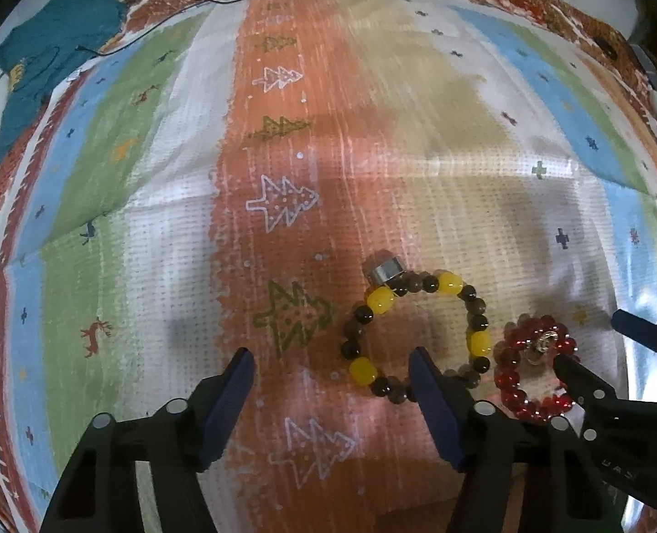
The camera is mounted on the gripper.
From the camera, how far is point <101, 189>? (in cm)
16.8 cm

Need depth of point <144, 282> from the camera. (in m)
0.142 m

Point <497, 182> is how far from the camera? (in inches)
6.4 in

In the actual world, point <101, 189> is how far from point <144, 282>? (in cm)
10.9 cm

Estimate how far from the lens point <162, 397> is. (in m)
0.122 m

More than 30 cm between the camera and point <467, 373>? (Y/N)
N

